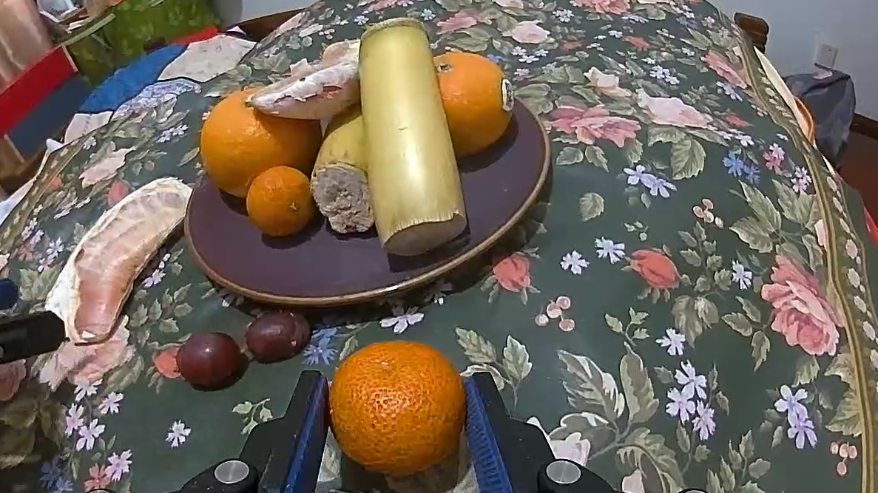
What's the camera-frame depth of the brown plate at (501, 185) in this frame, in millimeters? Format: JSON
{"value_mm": 210}
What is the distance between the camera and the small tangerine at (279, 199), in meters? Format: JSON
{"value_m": 0.203}
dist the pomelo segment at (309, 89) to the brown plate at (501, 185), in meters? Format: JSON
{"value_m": 0.100}
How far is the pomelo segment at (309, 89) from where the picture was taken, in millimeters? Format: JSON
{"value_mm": 195}
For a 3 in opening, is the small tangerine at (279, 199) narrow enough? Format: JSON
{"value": true}
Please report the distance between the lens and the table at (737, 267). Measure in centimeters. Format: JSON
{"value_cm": 17.2}
